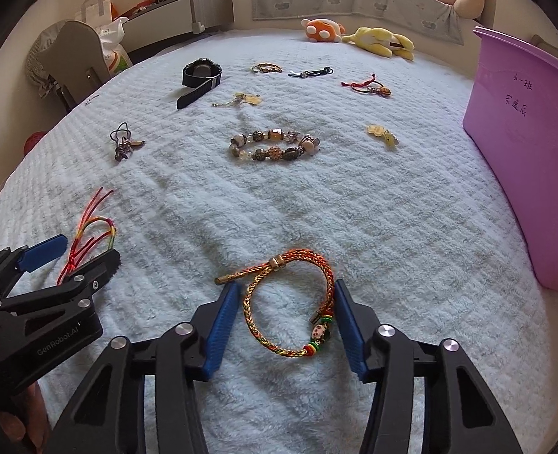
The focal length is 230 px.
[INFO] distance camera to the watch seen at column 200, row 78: 11.3 in
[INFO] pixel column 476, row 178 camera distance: 7.0 in
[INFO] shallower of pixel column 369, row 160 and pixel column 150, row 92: pixel column 369, row 160
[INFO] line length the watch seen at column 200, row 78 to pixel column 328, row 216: 12.2 in
